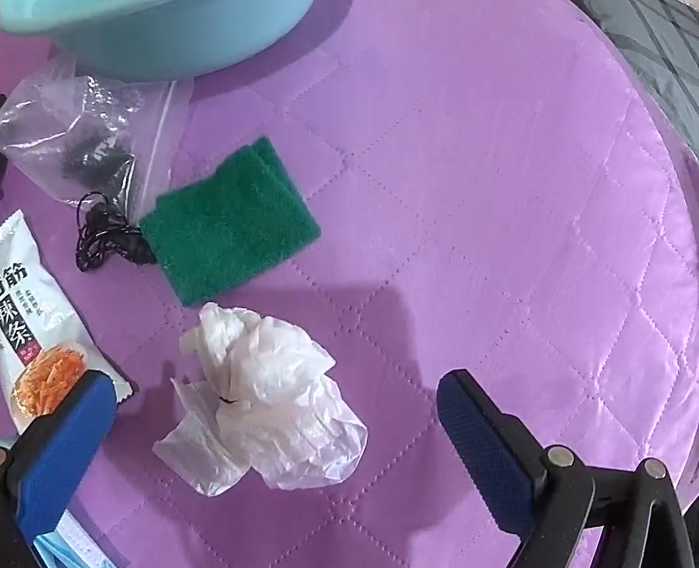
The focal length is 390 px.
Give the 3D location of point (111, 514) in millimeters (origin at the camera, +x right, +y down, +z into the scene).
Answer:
(-109, 117, 141)

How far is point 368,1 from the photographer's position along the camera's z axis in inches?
10.12

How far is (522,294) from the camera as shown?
18.2cm

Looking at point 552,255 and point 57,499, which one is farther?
point 552,255

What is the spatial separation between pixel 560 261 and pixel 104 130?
0.848 ft

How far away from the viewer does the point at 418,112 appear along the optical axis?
0.22 meters

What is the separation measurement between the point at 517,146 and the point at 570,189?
0.04 meters

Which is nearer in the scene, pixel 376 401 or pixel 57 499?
pixel 57 499

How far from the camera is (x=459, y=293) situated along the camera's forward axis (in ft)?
0.60

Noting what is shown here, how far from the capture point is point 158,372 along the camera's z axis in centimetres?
16.5

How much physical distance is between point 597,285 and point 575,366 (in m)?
0.05

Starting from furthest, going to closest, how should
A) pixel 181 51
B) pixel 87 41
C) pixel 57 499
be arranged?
1. pixel 181 51
2. pixel 87 41
3. pixel 57 499

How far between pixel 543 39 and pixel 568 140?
113 mm

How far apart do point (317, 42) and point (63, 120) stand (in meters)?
0.18

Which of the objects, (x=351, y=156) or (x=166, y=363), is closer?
(x=166, y=363)

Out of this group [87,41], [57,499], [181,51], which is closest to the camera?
[57,499]

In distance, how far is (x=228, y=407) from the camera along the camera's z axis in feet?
0.42

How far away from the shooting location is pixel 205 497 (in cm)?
14.9

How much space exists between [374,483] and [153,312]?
0.432 ft

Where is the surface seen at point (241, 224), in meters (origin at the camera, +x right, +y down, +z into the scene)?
(-0.050, -0.028, 0.177)

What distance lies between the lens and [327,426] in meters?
0.14

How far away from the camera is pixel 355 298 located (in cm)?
17.9

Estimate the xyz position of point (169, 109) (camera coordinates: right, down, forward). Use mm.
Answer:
(-104, -104, 198)
